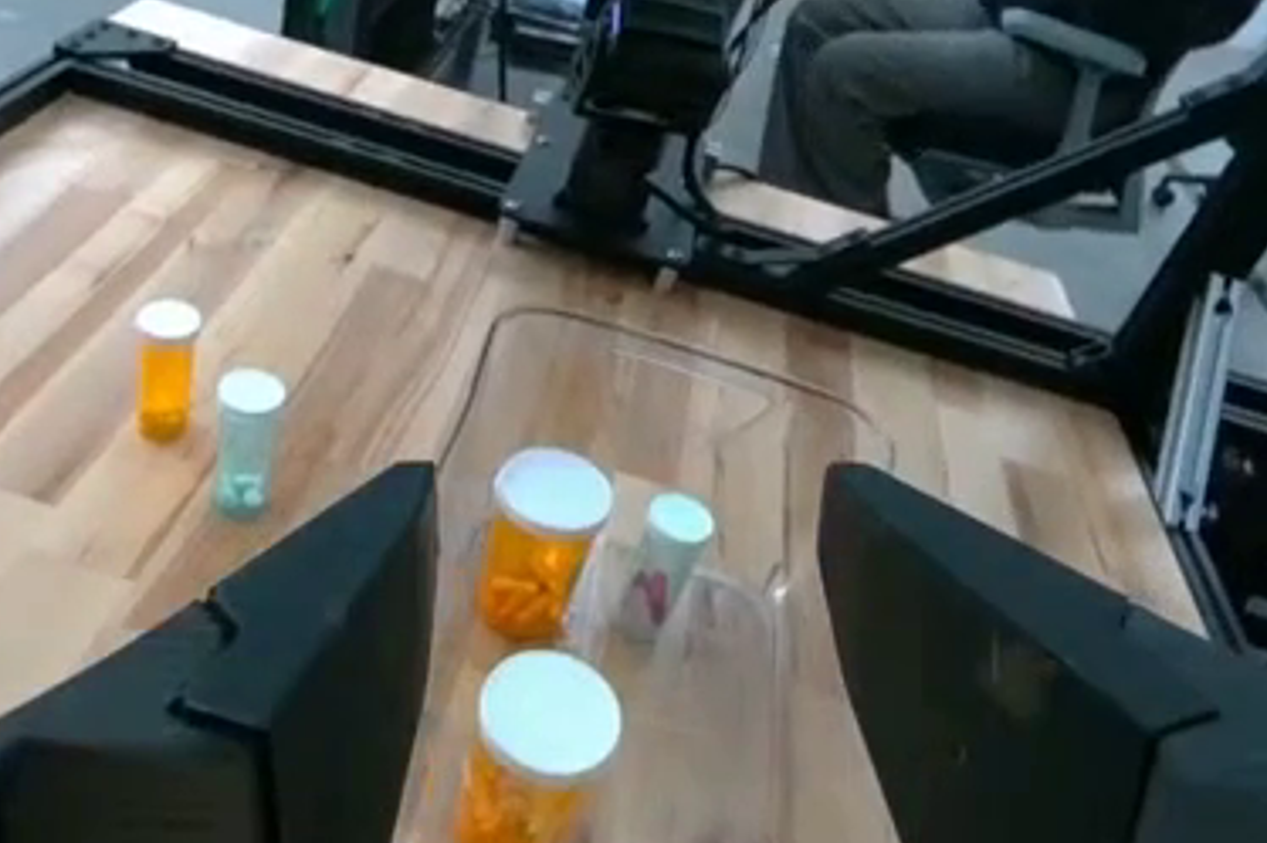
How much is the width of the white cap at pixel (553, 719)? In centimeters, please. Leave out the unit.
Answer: 4.4
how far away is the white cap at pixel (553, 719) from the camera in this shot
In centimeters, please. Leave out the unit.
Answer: 33.8
